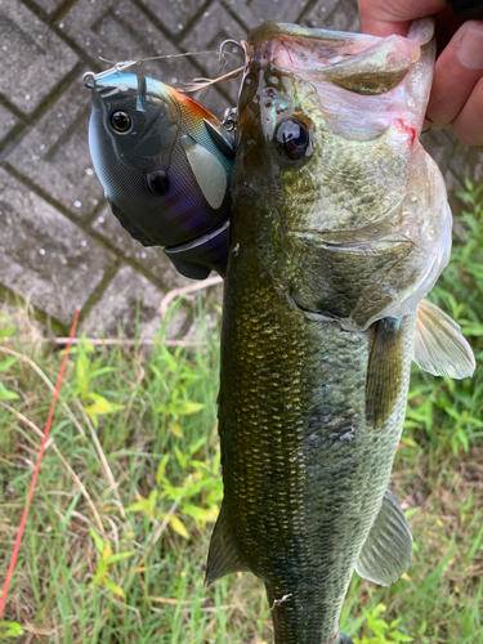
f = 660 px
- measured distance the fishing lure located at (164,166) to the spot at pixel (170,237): 3 centimetres
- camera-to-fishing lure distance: 25 centimetres
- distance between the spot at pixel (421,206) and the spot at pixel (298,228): 5 centimetres
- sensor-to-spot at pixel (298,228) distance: 28 centimetres
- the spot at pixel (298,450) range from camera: 30 centimetres
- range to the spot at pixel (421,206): 28 centimetres
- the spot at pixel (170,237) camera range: 27 centimetres
